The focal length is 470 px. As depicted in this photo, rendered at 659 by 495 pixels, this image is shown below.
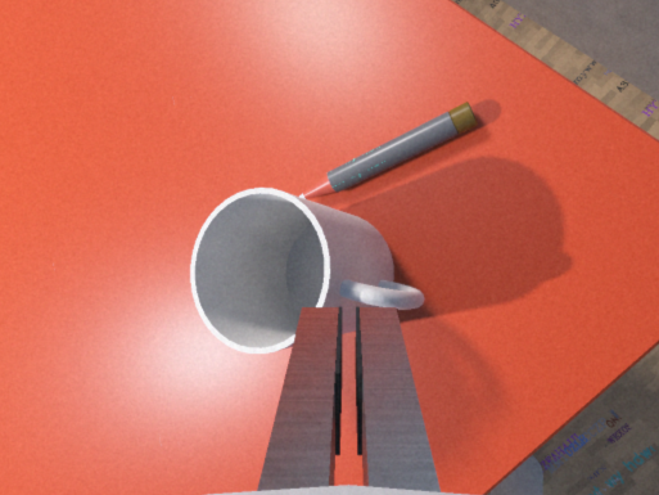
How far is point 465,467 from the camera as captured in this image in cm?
30.7

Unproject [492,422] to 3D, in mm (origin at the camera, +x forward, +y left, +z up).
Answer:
(302, -105, -112)

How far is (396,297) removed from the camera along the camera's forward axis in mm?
248

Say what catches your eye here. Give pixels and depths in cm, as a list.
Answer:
- marker (396,151): 32.4 cm
- mug (284,269): 36.9 cm

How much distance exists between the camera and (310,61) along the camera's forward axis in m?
0.379

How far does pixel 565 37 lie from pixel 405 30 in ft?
2.818

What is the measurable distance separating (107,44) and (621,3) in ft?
2.597

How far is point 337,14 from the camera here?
37.1cm

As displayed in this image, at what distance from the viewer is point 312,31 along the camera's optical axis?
0.380 meters

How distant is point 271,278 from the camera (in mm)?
352

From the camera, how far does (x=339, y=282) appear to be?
0.826 ft

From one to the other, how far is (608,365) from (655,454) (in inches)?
33.53

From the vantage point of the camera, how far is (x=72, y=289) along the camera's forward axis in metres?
0.480

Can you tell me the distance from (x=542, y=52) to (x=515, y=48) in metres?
0.869

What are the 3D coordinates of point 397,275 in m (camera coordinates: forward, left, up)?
(0.335, -0.049, -0.020)
